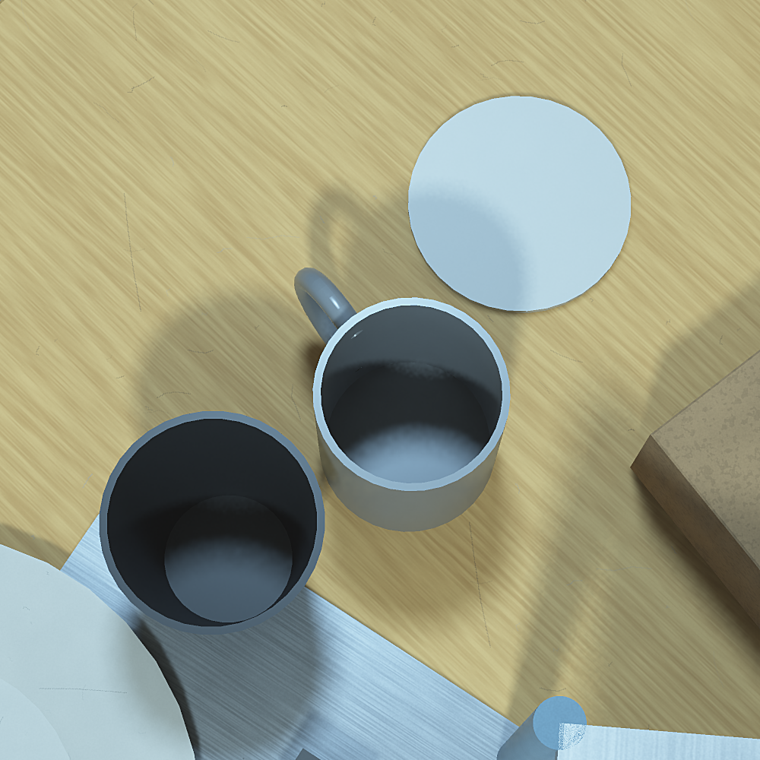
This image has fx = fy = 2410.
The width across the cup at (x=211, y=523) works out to 8.5 cm.
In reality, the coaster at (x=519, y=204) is 9.6 cm wide.
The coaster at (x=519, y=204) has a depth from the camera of 104.5 cm.
